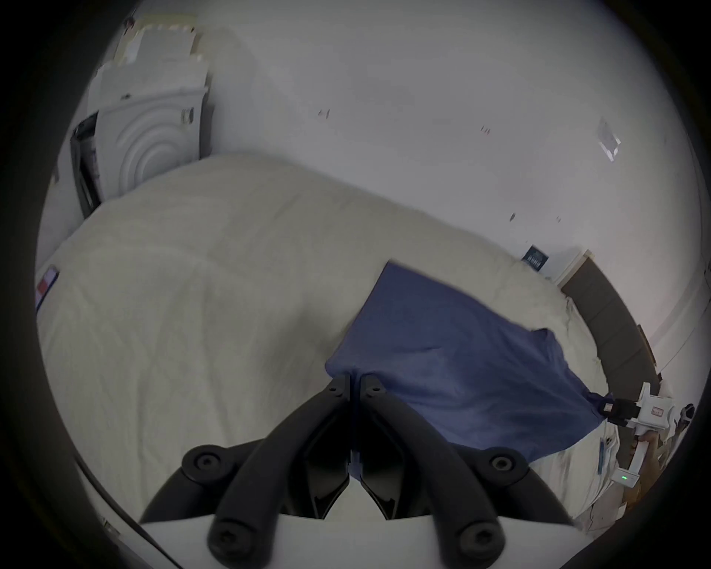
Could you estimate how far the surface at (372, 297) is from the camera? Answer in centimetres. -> 37.2 centimetres
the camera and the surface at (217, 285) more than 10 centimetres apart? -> yes
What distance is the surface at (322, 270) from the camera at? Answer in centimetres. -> 38.3 centimetres
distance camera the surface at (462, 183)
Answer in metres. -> 0.775 metres
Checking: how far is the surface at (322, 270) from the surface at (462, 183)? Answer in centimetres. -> 77.9 centimetres
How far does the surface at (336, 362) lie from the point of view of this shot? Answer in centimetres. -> 26.4 centimetres
